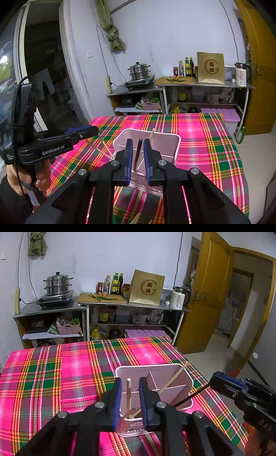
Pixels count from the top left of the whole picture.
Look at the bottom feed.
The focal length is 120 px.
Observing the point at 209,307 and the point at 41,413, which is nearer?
the point at 41,413

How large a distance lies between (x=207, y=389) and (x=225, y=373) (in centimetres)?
176.7

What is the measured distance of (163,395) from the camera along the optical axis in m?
0.23

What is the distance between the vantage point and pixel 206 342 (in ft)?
6.37

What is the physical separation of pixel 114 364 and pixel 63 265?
4.326 feet

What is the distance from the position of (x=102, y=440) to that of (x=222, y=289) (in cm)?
206.5

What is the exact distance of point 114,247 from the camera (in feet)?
3.48

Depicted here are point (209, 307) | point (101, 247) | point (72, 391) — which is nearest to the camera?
point (72, 391)

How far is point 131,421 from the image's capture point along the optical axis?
0.17 metres

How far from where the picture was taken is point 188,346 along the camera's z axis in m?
1.75

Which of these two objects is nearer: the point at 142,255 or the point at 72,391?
the point at 72,391

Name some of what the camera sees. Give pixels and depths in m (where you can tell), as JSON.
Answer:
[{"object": "chopstick", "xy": [129, 398]}, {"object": "pink holder", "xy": [184, 371]}, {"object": "worktop", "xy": [51, 381], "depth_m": 0.294}]

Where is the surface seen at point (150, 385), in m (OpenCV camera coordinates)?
(0.027, 0.084, 0.237)

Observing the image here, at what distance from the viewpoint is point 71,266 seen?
1020mm

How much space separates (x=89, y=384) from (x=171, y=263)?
1.69m

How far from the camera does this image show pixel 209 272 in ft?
3.84

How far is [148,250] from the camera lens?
1179 millimetres

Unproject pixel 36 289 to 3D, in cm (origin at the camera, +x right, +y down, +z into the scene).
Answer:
(-115.7, -65.8, 97.7)
